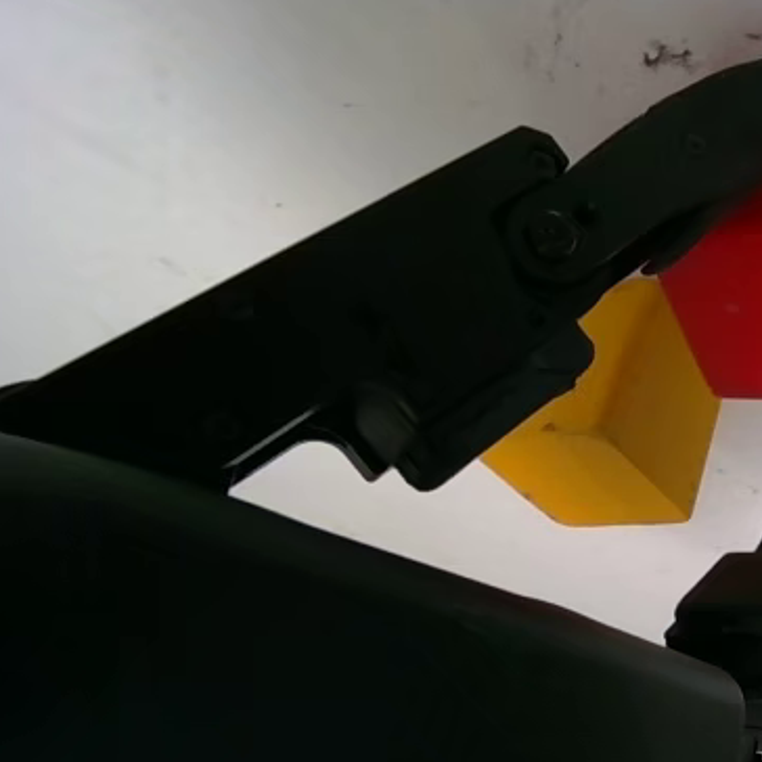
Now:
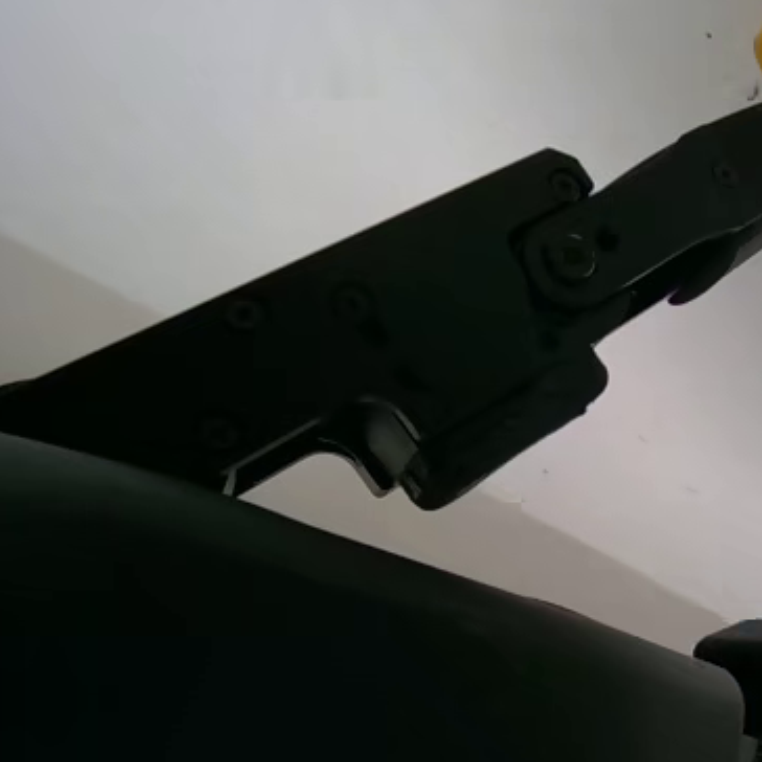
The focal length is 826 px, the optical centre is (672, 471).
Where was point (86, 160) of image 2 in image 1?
out of view
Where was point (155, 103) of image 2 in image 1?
out of view
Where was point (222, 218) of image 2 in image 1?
out of view
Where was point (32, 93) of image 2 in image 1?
out of view
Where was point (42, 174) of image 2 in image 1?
out of view
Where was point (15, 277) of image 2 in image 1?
out of view
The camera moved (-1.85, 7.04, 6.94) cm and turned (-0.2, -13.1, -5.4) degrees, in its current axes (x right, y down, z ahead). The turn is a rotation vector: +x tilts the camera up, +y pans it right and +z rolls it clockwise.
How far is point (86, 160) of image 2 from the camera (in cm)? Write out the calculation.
In image 1: out of view, so can't triangulate
Depth by eye: about 43.9 cm
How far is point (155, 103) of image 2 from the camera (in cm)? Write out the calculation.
In image 1: out of view, so can't triangulate
Depth by eye: about 35.6 cm
